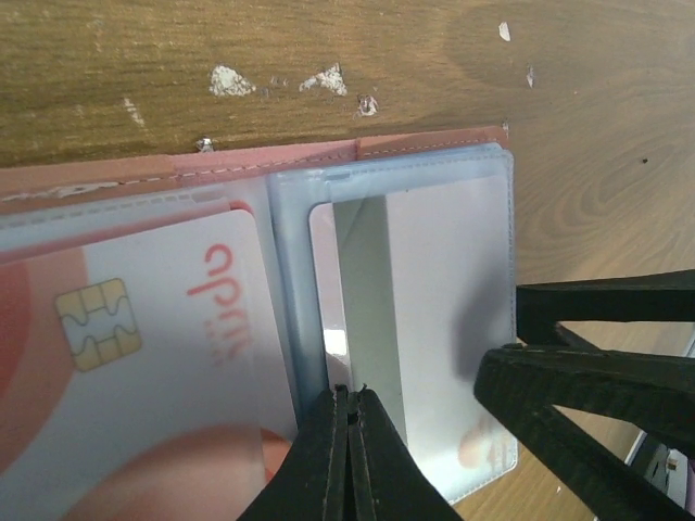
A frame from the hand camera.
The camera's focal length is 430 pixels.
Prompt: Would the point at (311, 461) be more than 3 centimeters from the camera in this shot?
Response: yep

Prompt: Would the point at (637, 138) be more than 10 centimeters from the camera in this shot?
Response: yep

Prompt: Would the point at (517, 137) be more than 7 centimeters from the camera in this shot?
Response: yep

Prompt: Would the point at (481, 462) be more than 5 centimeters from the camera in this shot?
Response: yep

